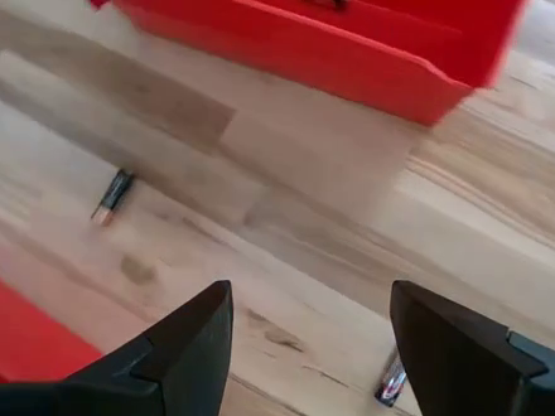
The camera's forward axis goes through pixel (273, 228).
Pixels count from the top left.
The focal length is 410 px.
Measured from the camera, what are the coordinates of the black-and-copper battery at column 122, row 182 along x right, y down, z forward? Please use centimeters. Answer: (-12.7, -3.6, 33.0)
